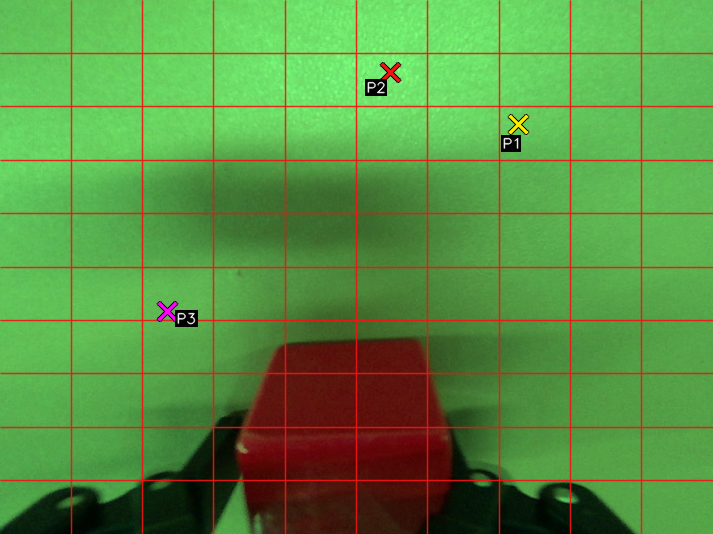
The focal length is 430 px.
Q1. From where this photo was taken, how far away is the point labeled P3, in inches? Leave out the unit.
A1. 5.6

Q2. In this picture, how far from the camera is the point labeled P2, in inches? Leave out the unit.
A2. 4.8

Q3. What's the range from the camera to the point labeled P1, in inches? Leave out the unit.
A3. 5.0

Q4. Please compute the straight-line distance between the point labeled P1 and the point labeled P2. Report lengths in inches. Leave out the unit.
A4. 1.6

